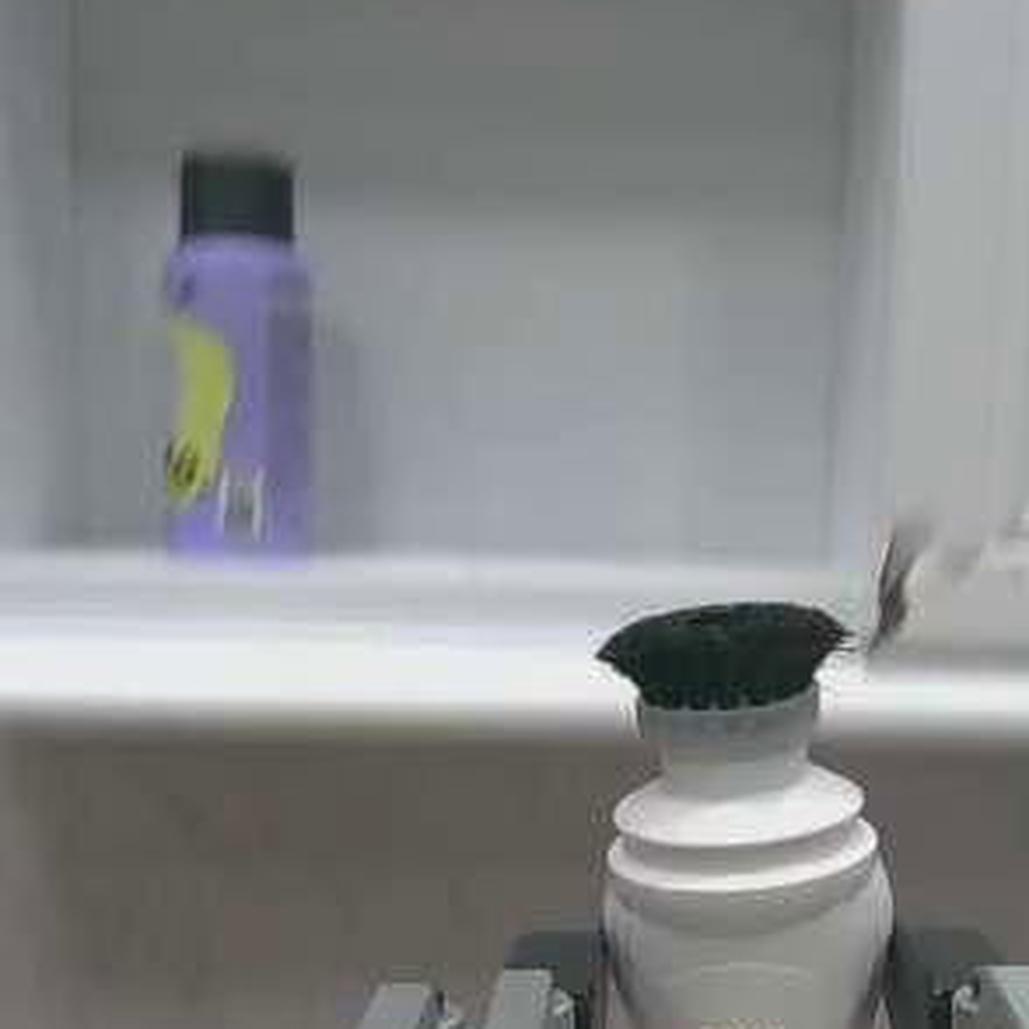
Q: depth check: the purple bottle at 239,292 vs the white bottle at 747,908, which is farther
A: purple bottle
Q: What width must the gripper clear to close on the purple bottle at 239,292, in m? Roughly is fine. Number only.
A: 0.04
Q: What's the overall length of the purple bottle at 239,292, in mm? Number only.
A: 119
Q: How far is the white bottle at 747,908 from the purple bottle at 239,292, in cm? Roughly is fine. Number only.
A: 29
